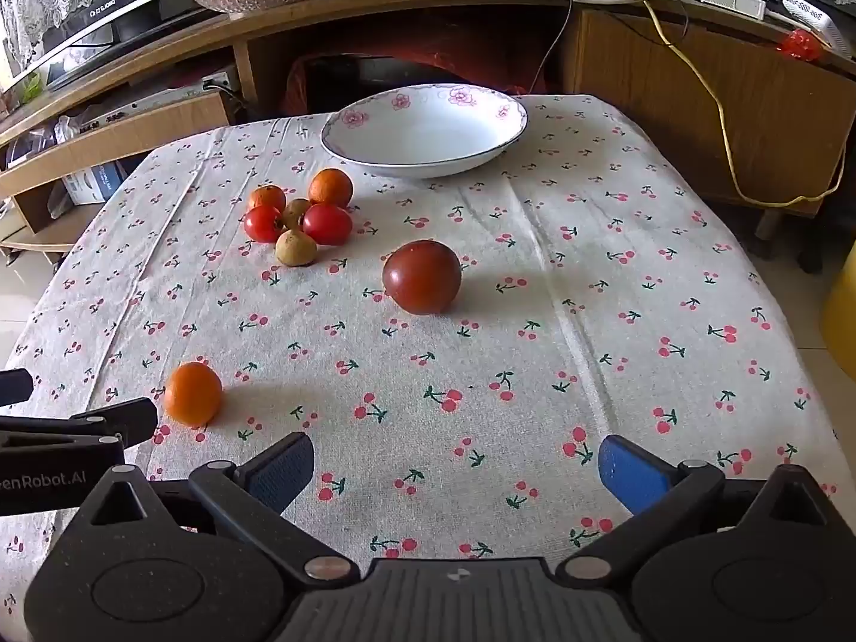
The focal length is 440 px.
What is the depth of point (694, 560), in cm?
5.2
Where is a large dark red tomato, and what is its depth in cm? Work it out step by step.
Location: (422, 277)
Endpoints: (382, 277), (461, 277)
Size in the image = 461 - 382 = 79 px
Real size ≈ 4.3 cm
Distance from the camera = focal length · real size / size in the image = 440 · 4.3 / 79 = 23.9 cm
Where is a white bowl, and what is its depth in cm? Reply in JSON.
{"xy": [425, 130], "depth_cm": 40.3}
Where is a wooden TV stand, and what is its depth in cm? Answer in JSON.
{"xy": [778, 118], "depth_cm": 42.5}
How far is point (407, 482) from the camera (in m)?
0.185
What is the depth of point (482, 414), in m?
0.205
